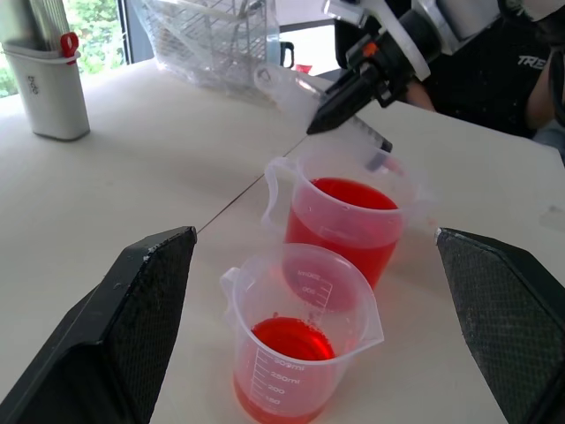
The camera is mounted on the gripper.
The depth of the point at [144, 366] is sixty-six millimetres.
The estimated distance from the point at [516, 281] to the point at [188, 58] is six hundred four millimetres.
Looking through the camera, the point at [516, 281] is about sixty-seven millimetres away.
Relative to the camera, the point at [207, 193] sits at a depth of three hundred seventy-two millimetres.
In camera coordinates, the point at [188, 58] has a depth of five hundred seventy millimetres.
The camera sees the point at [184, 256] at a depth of eighty-nine millimetres.
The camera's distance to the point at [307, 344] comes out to two hundred twenty-seven millimetres.
